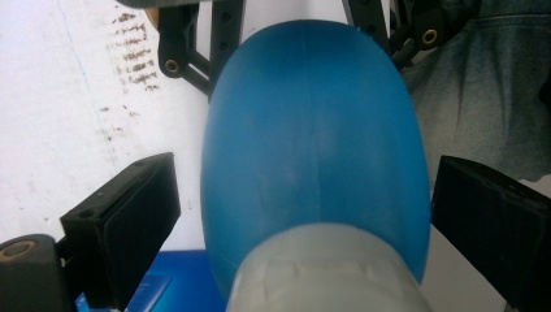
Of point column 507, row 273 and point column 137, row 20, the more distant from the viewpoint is point column 137, row 20.
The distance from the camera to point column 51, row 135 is 12 in.
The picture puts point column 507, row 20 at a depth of 13 in.
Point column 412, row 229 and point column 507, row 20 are 16 in apart.
